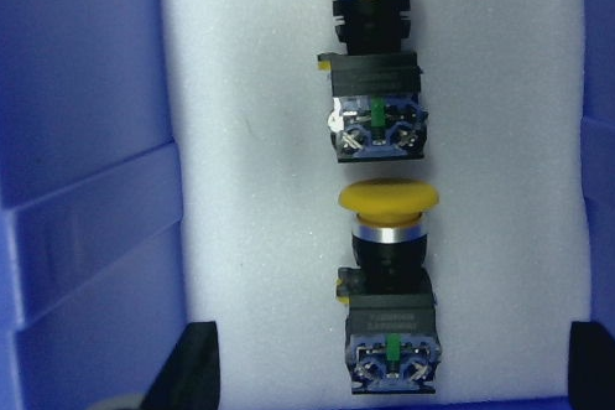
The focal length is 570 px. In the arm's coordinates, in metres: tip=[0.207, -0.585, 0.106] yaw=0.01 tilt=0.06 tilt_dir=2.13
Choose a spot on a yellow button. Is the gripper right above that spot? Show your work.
Yellow button: at (385, 202)
Where the gripper would land: (393, 270)
Error right in the picture ≈ -0.003 m
Error up in the picture ≈ 0.026 m
Picture right, in the arm's axes = (cos(yaw), sin(yaw)) = (cos(0.01), sin(0.01)) = (1.000, 0.010)
Picture up, in the arm's axes = (-sin(yaw), cos(yaw)) = (-0.010, 1.000)
Move = error right × picture right + error up × picture up = -0.003 × (1.000, 0.010) + 0.026 × (-0.010, 1.000) = (-0.003, 0.026) m
Goal = tip + move = (0.207, -0.585) + (-0.003, 0.026) = (0.204, -0.559) m
Distance to move = √((-0.003)² + 0.026²) = 0.026 m
Lined up (within 0.02 m)? 0.026 ≥ 0.02, so no
